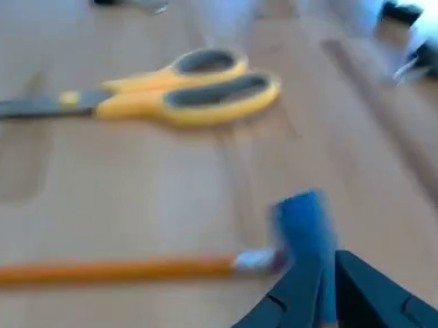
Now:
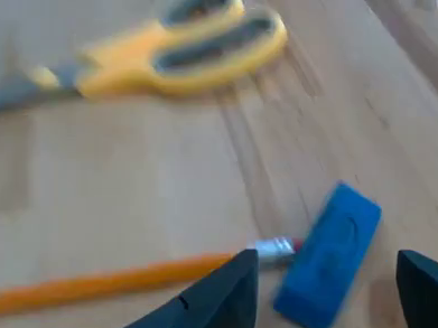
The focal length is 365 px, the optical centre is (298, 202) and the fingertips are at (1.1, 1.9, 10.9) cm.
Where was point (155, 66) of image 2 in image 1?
[165, 102]
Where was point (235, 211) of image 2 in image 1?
[222, 223]
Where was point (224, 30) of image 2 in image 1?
[228, 82]
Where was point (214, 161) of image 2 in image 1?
[206, 182]
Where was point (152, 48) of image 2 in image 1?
[164, 88]
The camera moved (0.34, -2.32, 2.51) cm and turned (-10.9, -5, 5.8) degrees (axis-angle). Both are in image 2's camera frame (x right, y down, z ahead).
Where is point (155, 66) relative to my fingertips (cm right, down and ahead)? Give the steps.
Same point in image 1: (165, 102)
Lens distortion: small
With the camera's turn undone = (165, 102) rotated by (10.9, 5, -5.8) degrees = (179, 40)
Disparity in y = 40 - 66 = -26 px
Pixels from centre = 40 - 202 = -162 px
Depth = (focal length * move down - pixels from centre * move ahead) / disparity = (365 * (-2.32) - (-162) * 2.51) / (-26) = (-846.8 - (-406.62)) / (-26) = -440.18 / (-26) = 16.9 cm
Right of the camera = (x - centre x) * depth / focal length = (155 - 298) * 16.9 / 365 = -6.6 cm
Down from the camera = (y - centre y) * depth / focal length = (66 - 202) * 16.9 / 365 = -6.3 cm
Offset = (right, down, depth) - fingertips = (-6.6, -6.3, 16.9) - (1.1, 1.9, 10.9) = (-7.7, -8.2, 6.0) cm
Between the fingers? no
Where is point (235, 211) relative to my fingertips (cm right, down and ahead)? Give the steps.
Same point in image 1: (222, 223)
Lens distortion: small
With the camera's turn undone = (222, 223) rotated by (10.9, 5, -5.8) degrees = (253, 159)
Disparity in y = 159 - 211 = -52 px
Pixels from centre = 159 - 202 = -43 px
Depth = (focal length * move down - pixels from centre * move ahead) / disparity = (365 * (-2.32) - (-43) * 2.51) / (-52) = (-846.8 - (-107.93)) / (-52) = -738.87 / (-52) = 14.2 cm
Right of the camera = (x - centre x) * depth / focal length = (235 - 298) * 14.2 / 365 = -2.5 cm
Down from the camera = (y - centre y) * depth / focal length = (211 - 202) * 14.2 / 365 = 0.4 cm
Offset = (right, down, depth) - fingertips = (-2.5, 0.4, 14.2) - (1.1, 1.9, 10.9) = (-3.6, -1.5, 3.3) cm
Between the fingers? no
